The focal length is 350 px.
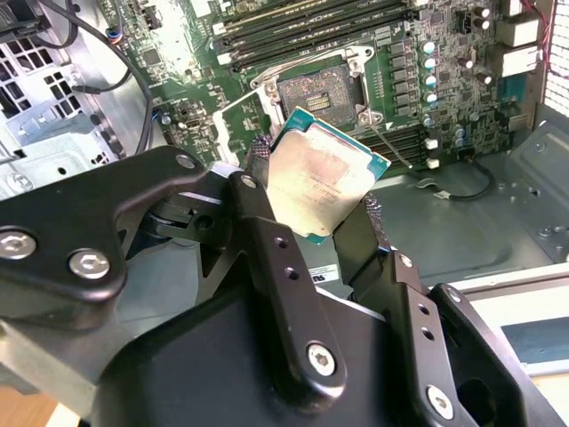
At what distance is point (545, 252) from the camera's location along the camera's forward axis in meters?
0.225

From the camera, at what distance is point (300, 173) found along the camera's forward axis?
0.462 ft

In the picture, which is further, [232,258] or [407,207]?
[407,207]

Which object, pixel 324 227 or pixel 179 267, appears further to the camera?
pixel 179 267

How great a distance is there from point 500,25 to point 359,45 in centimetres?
10.2

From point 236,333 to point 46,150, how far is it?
9.67 inches

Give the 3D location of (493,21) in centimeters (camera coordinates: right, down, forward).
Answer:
(15.6, -14.1, 25.9)

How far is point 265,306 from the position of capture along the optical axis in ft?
0.237

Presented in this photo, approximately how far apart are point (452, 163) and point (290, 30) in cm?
19.1

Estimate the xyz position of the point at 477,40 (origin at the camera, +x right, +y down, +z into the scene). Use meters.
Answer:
(0.151, -0.132, 0.269)

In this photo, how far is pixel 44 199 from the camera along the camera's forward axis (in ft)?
0.231

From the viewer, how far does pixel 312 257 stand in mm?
285

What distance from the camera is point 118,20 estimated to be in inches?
10.21

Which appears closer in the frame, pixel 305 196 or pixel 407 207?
pixel 305 196

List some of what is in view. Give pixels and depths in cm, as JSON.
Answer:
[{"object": "cpu", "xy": [324, 178], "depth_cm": 14.0}, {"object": "thin metal rod", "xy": [391, 146], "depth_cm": 30.3}]

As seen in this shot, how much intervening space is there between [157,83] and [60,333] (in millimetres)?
277

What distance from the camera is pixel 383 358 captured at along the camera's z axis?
0.077 metres

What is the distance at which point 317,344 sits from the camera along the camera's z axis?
0.214ft
